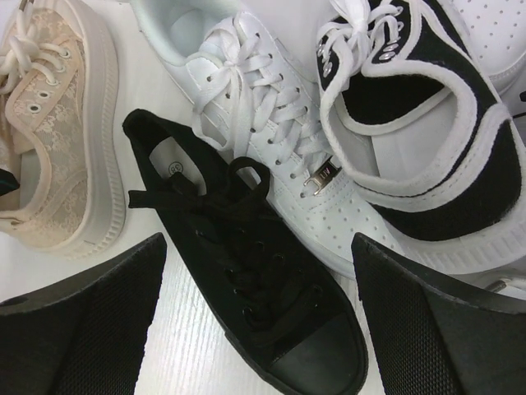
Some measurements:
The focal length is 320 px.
Assuming the gripper does not move, does the black shoe at x=283, y=312 need to slide leftward to line up with it? Answer yes or no.
=> yes
Assuming the fingertips can cover 4 centimeters in a straight line, is the white shoe at x=249, y=92 close enough for them to reach? Answer yes or no.
=> no
Horizontal position check: is the beige shoe at x=59, y=80 right or left of the white shoe at x=249, y=92 in the image?
=> left
Image-space vertical direction needed to move the white shoe at x=249, y=92 onto the black shoe at x=283, y=312: up or down?
=> down
Pretend the robot grabs the black-and-white sneaker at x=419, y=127 and brings it to the beige shoe at x=59, y=80. Does the gripper carry it left or right in the frame?
=> left
